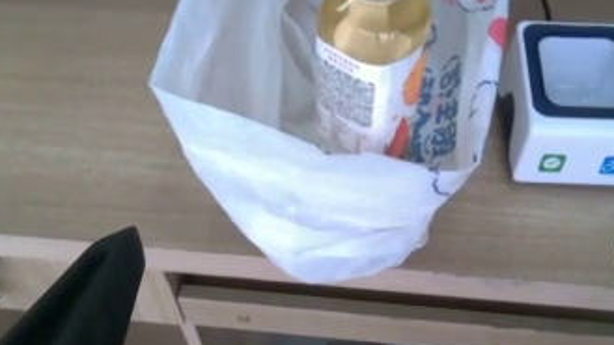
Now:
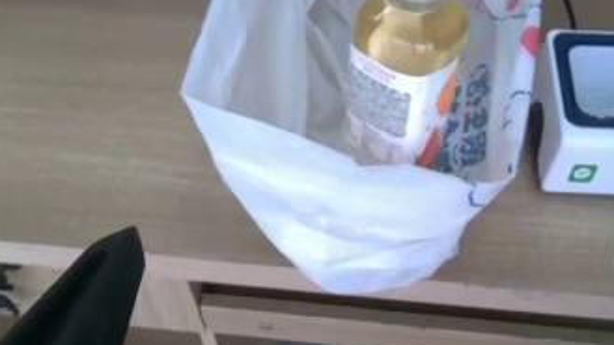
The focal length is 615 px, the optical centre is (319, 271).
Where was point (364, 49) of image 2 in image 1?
[329, 39]
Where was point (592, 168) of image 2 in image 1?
[561, 158]
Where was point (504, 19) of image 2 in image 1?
[475, 11]
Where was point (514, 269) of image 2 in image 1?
[483, 258]
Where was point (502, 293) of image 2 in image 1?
[472, 282]
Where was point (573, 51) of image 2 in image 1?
[544, 42]
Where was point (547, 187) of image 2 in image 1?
[518, 177]
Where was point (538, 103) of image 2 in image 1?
[509, 94]
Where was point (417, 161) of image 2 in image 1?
[386, 151]
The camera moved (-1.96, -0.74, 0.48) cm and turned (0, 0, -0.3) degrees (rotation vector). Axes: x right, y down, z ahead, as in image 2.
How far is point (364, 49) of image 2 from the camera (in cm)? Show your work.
Same point in image 1: (329, 39)
Lens distortion: small
With the camera's turn undone = (329, 39) rotated by (0, 0, 0.3) degrees = (330, 39)
Shift in x = 330 − 364 = -34 px
Pixels from centre = 330 − 319 = 11 px
Depth = (focal length × move right − pixels from centre × move ahead) ÷ shift = (615 × (-1.96) − 11 × 0.48) ÷ (-34) = (-1205.4 − 5.28) ÷ (-34) = -1210.68 ÷ (-34) = 35.6 cm
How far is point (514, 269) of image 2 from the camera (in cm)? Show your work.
Same point in image 1: (483, 258)
Lens distortion: small
With the camera's turn undone = (483, 258) rotated by (0, 0, 0.3) degrees = (483, 259)
Shift in x = 483 − 514 = -31 px
Pixels from centre = 483 − 319 = 164 px
Depth = (focal length × move right − pixels from centre × move ahead) ÷ shift = (615 × (-1.96) − 164 × 0.48) ÷ (-31) = (-1205.4 − 78.72) ÷ (-31) = -1284.12 ÷ (-31) = 41.4 cm
